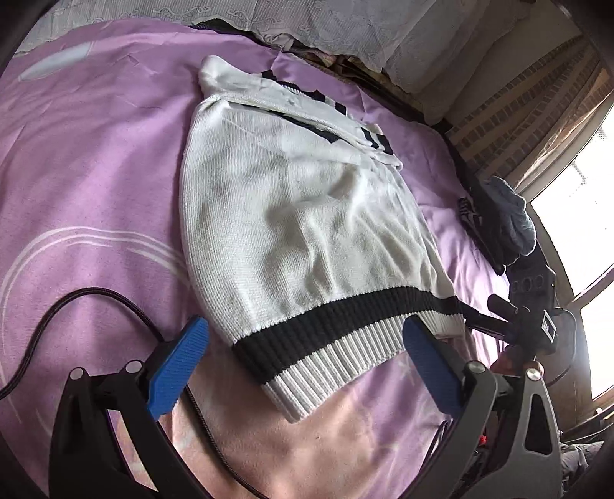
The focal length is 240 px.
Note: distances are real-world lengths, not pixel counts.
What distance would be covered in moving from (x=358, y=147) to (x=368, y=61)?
0.507 metres

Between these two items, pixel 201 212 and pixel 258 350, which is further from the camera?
pixel 201 212

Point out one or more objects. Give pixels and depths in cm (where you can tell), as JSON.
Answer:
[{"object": "thin black cable", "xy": [96, 291]}, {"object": "ribbed hem", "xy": [332, 337], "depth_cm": 14.4}]

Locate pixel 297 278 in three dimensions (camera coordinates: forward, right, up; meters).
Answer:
(0.158, -0.005, -0.018)

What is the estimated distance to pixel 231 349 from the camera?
11.9cm

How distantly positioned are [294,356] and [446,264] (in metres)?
0.300

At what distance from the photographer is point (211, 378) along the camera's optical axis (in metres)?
0.105

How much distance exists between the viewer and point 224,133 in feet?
0.672

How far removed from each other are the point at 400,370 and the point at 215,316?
0.143m

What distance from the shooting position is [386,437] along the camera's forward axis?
122 millimetres

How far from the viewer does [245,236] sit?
0.157 meters

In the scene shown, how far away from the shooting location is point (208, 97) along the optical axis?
20.8 centimetres

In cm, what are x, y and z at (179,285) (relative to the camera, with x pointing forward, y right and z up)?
(12.3, -7.3, -2.0)

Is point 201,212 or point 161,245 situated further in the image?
point 201,212

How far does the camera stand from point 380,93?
2.296 feet

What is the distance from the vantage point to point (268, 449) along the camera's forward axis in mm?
93

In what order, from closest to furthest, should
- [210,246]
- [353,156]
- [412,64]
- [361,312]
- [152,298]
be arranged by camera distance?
[152,298] → [210,246] → [361,312] → [353,156] → [412,64]

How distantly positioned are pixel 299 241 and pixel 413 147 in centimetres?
56.9
